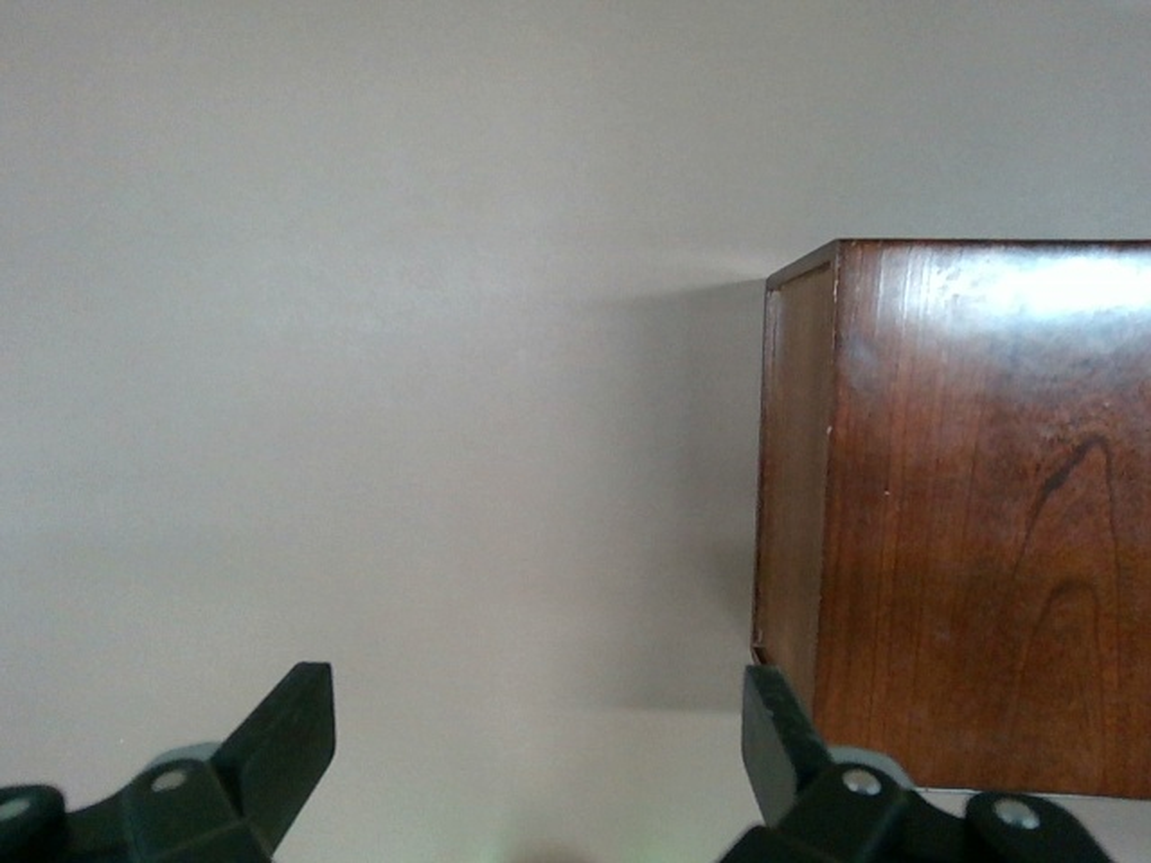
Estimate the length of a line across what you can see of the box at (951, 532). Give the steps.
True span: about 33.8 cm
Opposite edges: (951, 241), (951, 784)
Span in pixels = 784 - 241 = 543 px
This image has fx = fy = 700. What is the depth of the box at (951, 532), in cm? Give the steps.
Distance from the camera = focal length * true span / span in pixels = 700 * 33.8 / 543 = 43.6 cm
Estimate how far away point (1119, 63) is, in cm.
58.1
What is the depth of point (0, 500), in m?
0.688
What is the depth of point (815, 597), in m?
0.442
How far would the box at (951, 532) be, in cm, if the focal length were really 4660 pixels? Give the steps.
Distance from the camera = focal length * true span / span in pixels = 4660 * 33.8 / 543 = 290.1 cm
